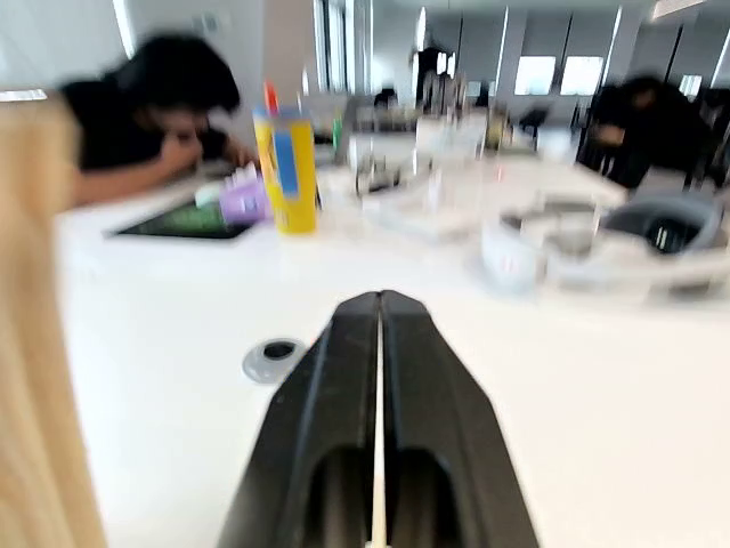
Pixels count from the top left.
Could you tell me how far apart the surface at (488,424) and the surface at (397,299) really are? (Unit: cm)
Close to 3.4 centimetres.
does the surface at (363,389) sit further than 3 centimetres away from the lens
yes
So how far away from us is the surface at (273,408) in this picture? (Unit: cm)
About 6.2 centimetres.
What's farther from the viewpoint: the surface at (488,424) or the surface at (283,192)?
The farther one is the surface at (283,192).
I want the one farther from the camera, the surface at (275,177) or the surface at (397,299).
The surface at (275,177) is deeper.
